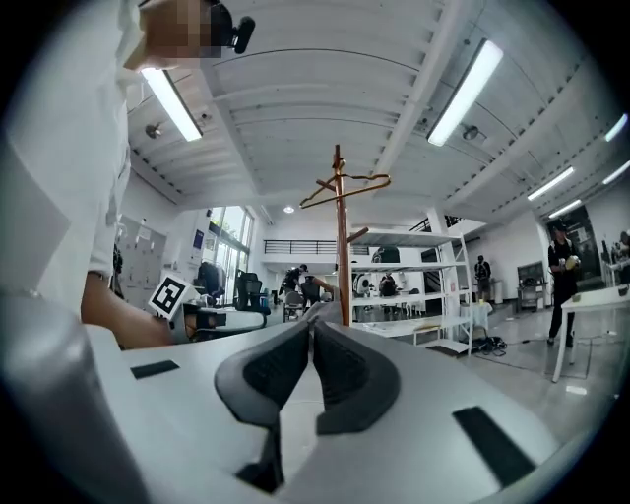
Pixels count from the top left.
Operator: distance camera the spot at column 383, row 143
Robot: 5.2 feet
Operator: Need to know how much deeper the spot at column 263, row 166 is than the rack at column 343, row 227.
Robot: 5.1 feet
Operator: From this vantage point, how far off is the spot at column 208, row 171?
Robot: 6.6 feet
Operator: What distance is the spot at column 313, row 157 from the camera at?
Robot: 6.3 feet
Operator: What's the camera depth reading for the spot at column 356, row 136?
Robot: 5.1 feet
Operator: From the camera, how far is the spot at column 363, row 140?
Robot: 5.2 feet
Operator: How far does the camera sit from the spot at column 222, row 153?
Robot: 5.6 feet
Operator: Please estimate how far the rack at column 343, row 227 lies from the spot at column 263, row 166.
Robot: 7.1 feet
